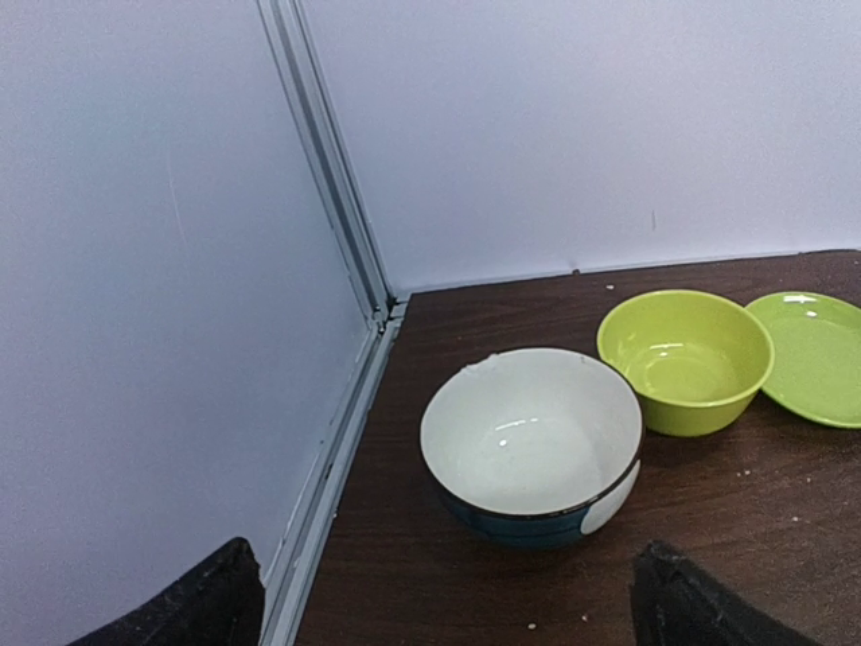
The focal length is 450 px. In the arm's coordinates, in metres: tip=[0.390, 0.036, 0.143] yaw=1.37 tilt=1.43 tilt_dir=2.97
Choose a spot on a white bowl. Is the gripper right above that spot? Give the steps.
White bowl: at (533, 431)
Going straight down, the gripper lands: below the picture
Error right in the picture ≈ 0.030 m
Error up in the picture ≈ 0.138 m
Picture right, in the arm's axes = (cos(yaw), sin(yaw)) = (cos(1.37), sin(1.37)) = (0.199, 0.980)
Picture up, in the arm's axes = (-sin(yaw), cos(yaw)) = (-0.980, 0.199)
Move = error right · picture right + error up · picture up = 0.030 · (0.199, 0.980) + 0.138 · (-0.980, 0.199) = (-0.129, 0.057) m
New position = tip + move = (0.390, 0.036) + (-0.129, 0.057) = (0.261, 0.093) m
Length of the move = √((-0.129)² + 0.057²) = 0.141 m
Lined up (within 0.02 m)? 0.141 ≥ 0.02, so no
